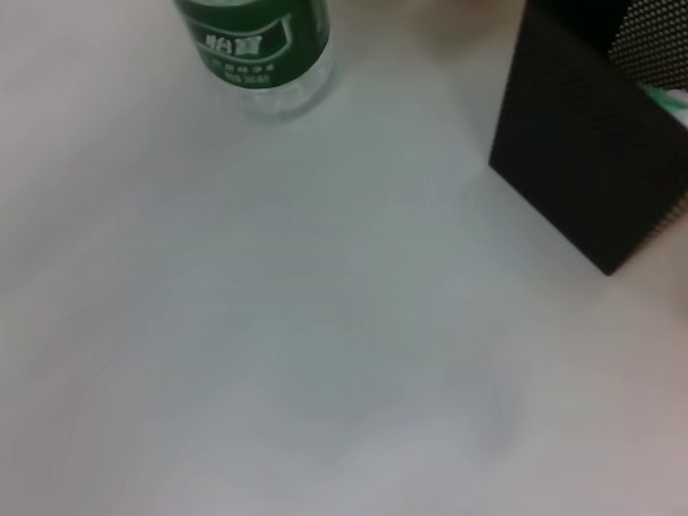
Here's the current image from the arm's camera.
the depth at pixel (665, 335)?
around 27.4cm
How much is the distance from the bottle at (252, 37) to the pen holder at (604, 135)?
around 13.4cm
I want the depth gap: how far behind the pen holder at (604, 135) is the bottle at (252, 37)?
around 4.7cm
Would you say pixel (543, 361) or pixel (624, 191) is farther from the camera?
pixel (543, 361)
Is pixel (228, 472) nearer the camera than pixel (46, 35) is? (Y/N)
Y
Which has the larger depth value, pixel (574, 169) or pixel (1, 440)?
pixel (1, 440)
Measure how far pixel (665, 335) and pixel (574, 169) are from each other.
around 8.2cm
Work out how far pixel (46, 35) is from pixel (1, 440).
around 19.9cm
